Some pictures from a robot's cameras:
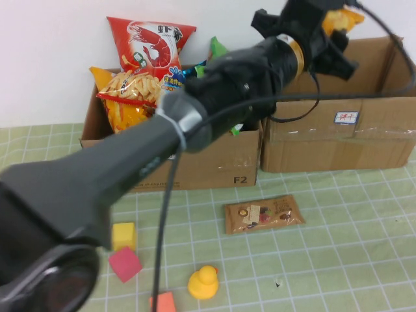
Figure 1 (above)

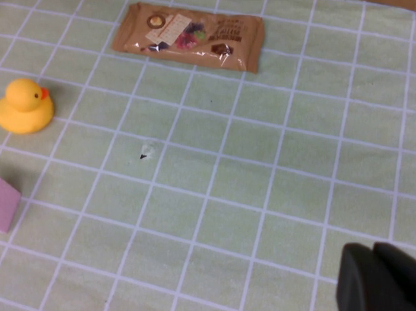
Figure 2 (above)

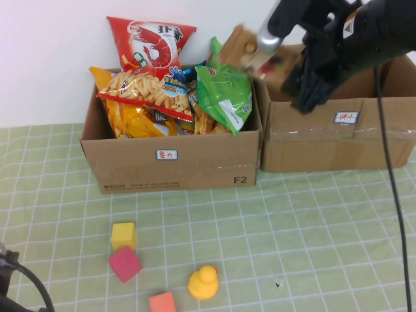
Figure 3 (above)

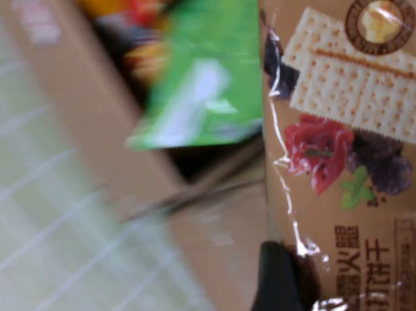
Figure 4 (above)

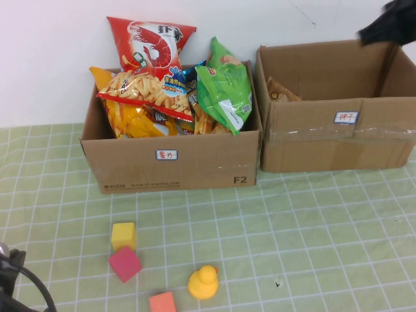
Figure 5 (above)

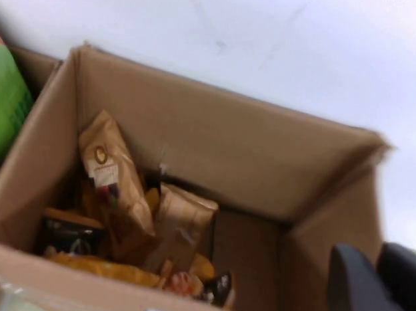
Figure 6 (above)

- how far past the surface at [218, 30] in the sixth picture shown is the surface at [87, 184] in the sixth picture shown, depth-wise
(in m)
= 0.144
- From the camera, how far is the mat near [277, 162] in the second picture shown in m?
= 0.340
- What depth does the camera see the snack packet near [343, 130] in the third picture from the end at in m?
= 0.094
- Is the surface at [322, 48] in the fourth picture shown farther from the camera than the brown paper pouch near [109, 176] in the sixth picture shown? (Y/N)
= N
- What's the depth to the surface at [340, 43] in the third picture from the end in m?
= 0.094
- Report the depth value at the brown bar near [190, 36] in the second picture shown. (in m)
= 0.388
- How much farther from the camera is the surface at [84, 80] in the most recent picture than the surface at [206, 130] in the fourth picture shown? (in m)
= 0.110
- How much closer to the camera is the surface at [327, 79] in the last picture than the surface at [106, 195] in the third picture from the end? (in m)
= 0.053
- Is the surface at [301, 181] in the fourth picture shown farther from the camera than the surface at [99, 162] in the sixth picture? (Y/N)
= N
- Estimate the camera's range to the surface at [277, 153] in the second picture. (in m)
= 0.344
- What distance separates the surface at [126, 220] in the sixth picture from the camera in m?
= 0.414
